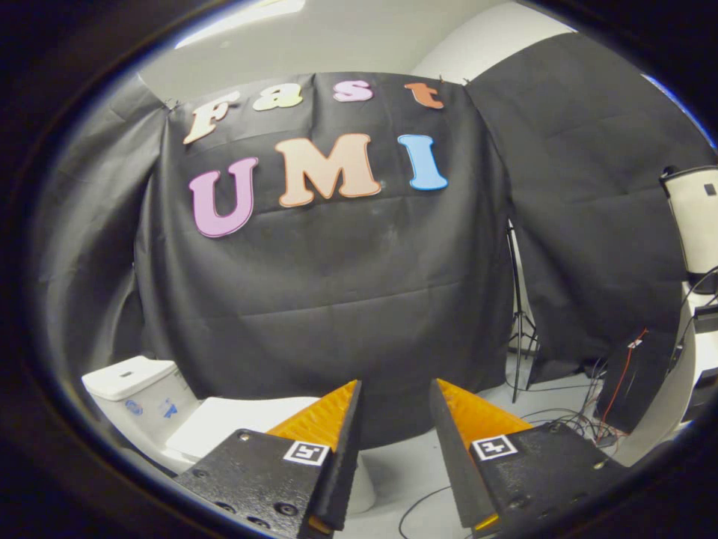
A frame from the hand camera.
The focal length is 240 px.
lens-to-pixel (423, 346) distance - 75.1 cm.
pixel (404, 227) z distance from camera - 77.5 cm.
viewer distance to pixel (445, 316) - 76.3 cm.
distance from camera to pixel (320, 224) - 73.8 cm.
pixel (545, 153) distance to camera - 61.5 cm.
camera depth of pixel (249, 296) - 70.6 cm.
